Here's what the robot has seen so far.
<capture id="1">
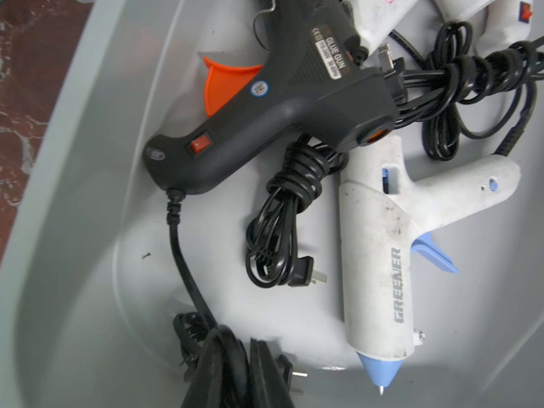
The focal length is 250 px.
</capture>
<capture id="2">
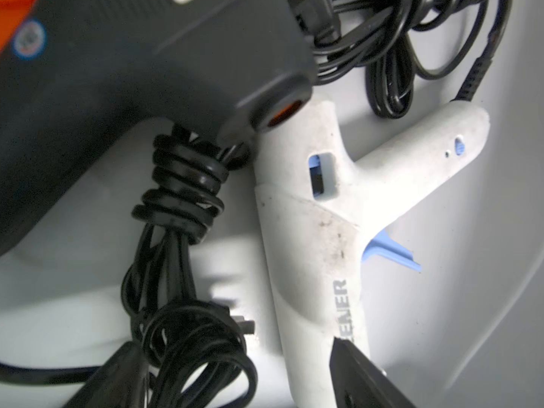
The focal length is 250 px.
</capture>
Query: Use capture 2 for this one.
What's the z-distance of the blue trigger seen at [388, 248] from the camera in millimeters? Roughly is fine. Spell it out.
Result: One hundred fifty-one millimetres.
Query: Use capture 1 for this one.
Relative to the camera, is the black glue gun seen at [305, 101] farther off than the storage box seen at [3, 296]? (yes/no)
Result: Yes.
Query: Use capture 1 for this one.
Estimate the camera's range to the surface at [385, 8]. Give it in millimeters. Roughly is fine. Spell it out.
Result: One hundred seventy-three millimetres.
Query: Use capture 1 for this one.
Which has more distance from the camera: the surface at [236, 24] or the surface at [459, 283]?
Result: The surface at [459, 283].
